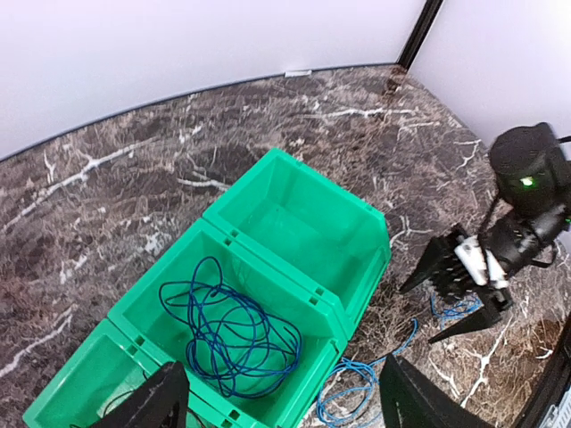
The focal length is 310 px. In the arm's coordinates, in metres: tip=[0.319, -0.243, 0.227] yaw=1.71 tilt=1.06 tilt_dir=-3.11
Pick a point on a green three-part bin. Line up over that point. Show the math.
Green three-part bin: pixel (296, 242)
Where the gripper would land: (243, 396)
Gap right in the image ≈ 0.056 m
Gap up in the image ≈ 0.176 m
Image right, in the arm's axes = (cos(yaw), sin(yaw)) = (cos(1.71), sin(1.71)) = (-0.139, 0.990)
Image up, in the arm's axes = (-sin(yaw), cos(yaw)) = (-0.990, -0.139)
Move = gap right × image right + gap up × image up = 0.056 × (-0.139, 0.990) + 0.176 × (-0.990, -0.139) = (-0.182, 0.031) m
New position = tip + move = (0.319, -0.243) + (-0.182, 0.031) = (0.137, -0.212) m
Length of the move = √((-0.182)² + 0.031²) = 0.185 m
Lined up before the move (within 0.02 m)? 0.185 ≥ 0.02, so no
